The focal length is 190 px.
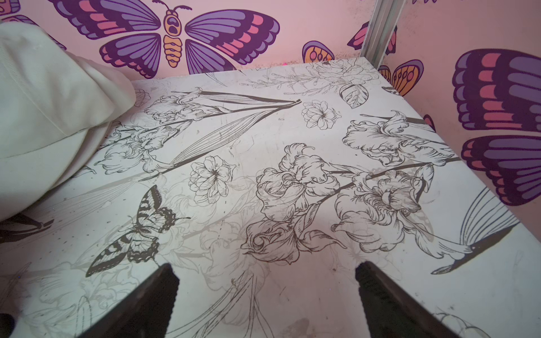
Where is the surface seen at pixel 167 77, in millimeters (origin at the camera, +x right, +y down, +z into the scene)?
(-192, -161, 372)

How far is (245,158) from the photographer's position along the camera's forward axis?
0.24 meters

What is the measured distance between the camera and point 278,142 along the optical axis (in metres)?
0.25

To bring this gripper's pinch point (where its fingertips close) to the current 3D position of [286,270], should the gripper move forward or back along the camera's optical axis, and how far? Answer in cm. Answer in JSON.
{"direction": "forward", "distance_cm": 6.6}

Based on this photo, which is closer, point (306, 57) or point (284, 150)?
point (284, 150)

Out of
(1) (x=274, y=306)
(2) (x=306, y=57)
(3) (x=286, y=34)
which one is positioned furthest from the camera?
(2) (x=306, y=57)

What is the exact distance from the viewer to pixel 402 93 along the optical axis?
14.03 inches

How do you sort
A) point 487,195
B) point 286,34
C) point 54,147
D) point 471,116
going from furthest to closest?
1. point 286,34
2. point 471,116
3. point 54,147
4. point 487,195

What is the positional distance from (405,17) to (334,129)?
0.842 feet

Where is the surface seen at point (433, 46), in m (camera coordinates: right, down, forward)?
(0.257, -0.170, 0.290)

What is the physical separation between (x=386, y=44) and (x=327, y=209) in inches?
14.71

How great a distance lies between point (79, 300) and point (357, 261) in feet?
0.76

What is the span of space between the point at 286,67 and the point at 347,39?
145mm

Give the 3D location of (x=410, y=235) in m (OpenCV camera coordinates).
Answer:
(0.133, 0.060, 0.174)

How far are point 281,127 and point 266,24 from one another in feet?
0.72

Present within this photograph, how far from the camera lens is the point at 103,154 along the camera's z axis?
0.835 feet

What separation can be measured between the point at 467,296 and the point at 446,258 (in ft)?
0.08

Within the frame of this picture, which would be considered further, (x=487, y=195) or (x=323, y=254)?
(x=487, y=195)

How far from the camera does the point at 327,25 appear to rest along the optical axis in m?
0.37

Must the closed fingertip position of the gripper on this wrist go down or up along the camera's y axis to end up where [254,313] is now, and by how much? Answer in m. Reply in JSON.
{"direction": "down", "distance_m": 0.054}

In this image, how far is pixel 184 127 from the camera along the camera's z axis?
0.919ft

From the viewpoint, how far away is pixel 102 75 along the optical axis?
234mm

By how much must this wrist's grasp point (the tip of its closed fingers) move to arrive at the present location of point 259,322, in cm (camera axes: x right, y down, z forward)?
(-0.5, 5.8, 4.6)

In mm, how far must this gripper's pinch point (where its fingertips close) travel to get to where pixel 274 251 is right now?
79

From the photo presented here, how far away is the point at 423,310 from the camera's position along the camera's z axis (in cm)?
6.4

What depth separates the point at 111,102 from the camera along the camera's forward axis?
250mm

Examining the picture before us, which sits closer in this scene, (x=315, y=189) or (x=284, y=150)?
(x=315, y=189)
